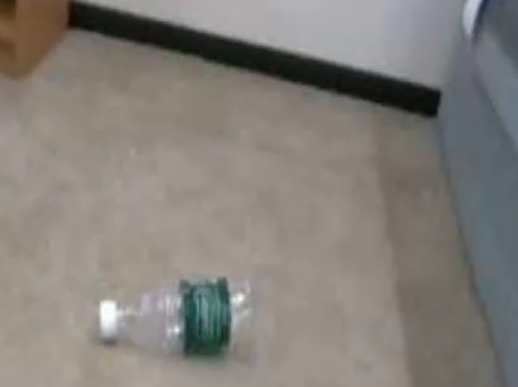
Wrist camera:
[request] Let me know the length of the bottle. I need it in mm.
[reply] 177 mm.
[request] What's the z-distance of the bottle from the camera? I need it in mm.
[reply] 827 mm.
